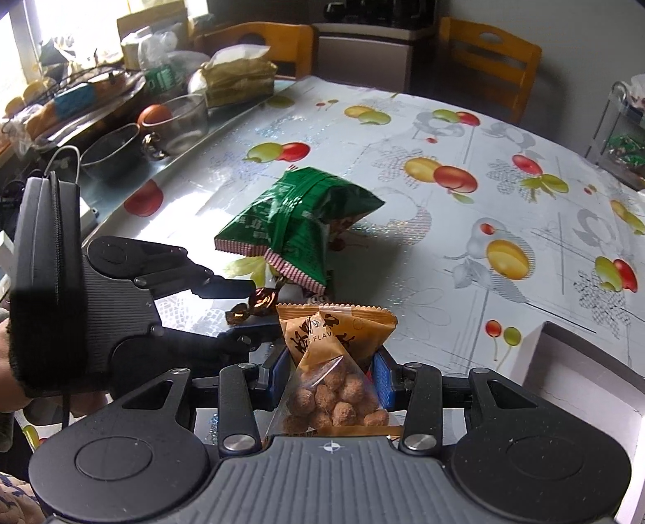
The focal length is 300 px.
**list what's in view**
A gripper, a snack packet of brown balls, a green bag, shiny wrapped sweets, a white box, glass and metal dishes, wooden chairs and a table with a fruit-print cover.

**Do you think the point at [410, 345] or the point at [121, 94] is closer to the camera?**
point at [410, 345]

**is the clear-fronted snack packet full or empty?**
full of round brown pieces

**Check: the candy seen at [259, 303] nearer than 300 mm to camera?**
Yes.

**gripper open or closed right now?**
partly open, around a snack packet

